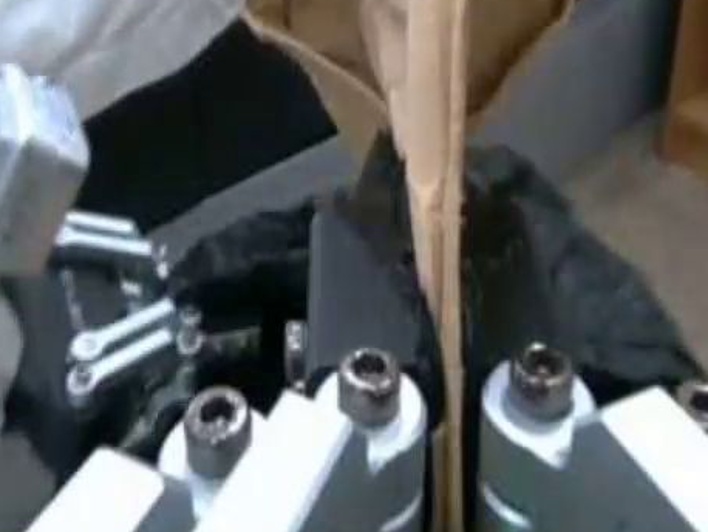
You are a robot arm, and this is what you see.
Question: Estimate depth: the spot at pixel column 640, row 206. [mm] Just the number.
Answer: 1066

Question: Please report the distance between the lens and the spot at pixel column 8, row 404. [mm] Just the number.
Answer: 276

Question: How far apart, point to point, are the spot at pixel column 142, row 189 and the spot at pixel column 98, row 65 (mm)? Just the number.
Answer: 153

